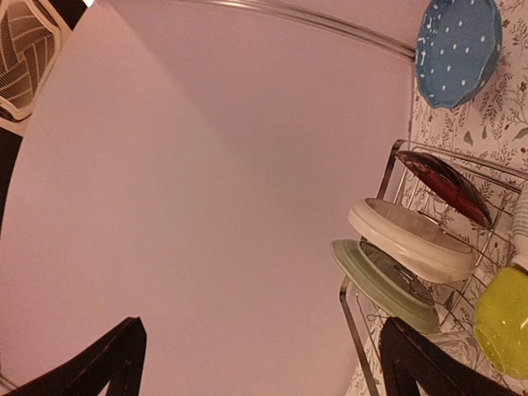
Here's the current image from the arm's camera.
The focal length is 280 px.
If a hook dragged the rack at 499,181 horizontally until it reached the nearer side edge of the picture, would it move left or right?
right
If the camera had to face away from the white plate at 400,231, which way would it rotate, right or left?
left
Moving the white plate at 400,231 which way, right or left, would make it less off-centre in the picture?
left
